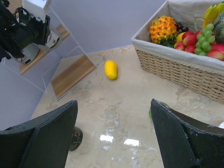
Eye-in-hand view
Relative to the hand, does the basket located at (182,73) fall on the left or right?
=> Going by the photo, right.
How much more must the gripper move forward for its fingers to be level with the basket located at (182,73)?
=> 253 millimetres or so.
